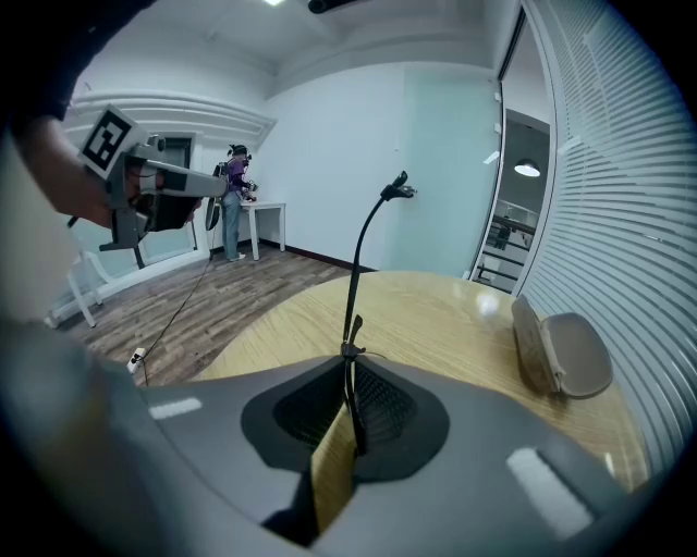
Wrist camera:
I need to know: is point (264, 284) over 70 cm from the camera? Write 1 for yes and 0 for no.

1

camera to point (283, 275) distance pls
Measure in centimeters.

About 173.8 cm.

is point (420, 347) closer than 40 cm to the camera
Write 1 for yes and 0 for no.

1

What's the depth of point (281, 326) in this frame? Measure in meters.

About 0.176 m.

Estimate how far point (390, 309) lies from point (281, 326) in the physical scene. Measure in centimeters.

About 14.2 cm.

